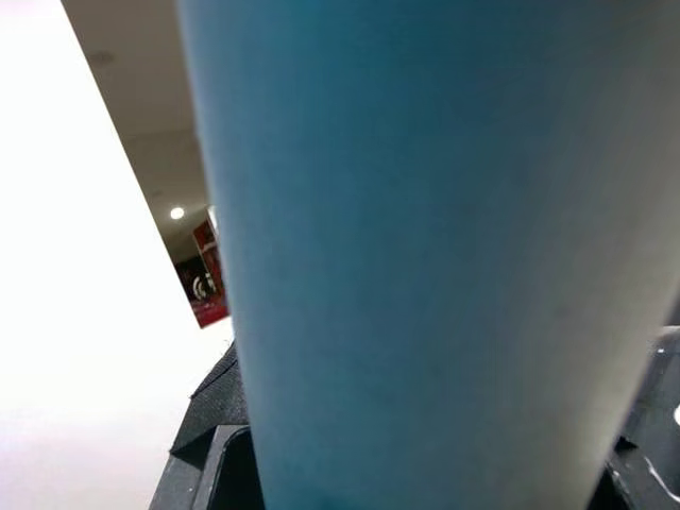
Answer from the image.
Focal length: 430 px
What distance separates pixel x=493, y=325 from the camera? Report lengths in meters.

It's 0.047 meters away.

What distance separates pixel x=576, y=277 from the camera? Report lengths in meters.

It's 0.046 meters away.

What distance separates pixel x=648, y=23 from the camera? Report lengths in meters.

It's 0.037 meters away.

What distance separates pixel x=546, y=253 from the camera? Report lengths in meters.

It's 0.044 meters away.

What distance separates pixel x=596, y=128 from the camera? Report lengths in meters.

It's 0.040 meters away.

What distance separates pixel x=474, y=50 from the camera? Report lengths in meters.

It's 0.037 meters away.

